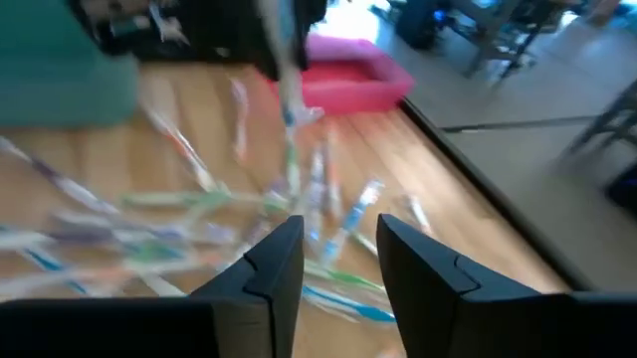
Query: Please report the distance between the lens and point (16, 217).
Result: 12.4 inches
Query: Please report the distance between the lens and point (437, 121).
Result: 95.5 inches
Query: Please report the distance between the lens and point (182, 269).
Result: 12.3 inches
